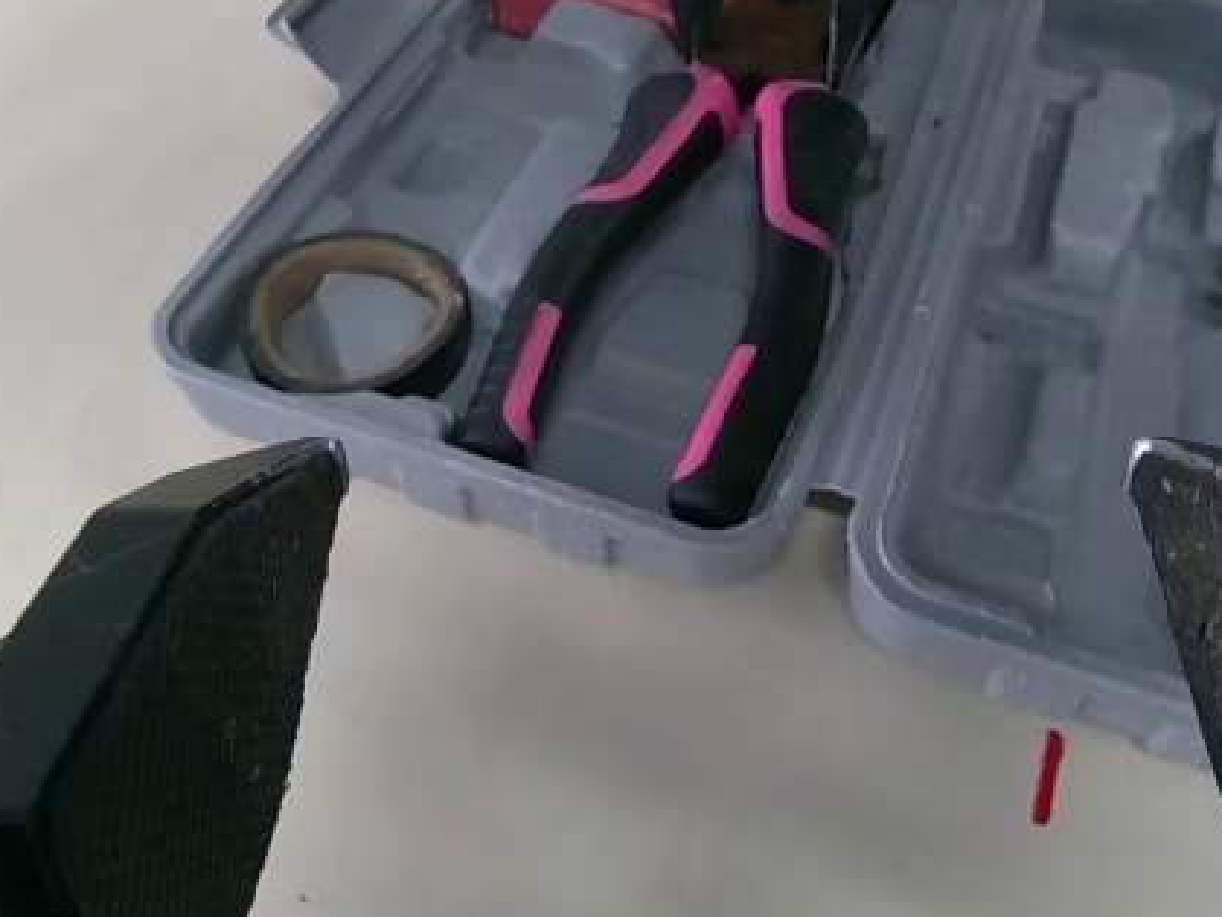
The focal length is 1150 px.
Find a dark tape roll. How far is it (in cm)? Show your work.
Pixel: (292, 272)
Edge pixels: (242, 314), (469, 314)
Span in the image = 469 - 242 = 227 px
True span: about 4.3 cm
Depth = focal length * true span / span in the image = 1150 * 4.3 / 227 = 21.8 cm
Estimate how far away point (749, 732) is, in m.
0.18
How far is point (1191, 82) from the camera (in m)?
0.28
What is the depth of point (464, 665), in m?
0.19
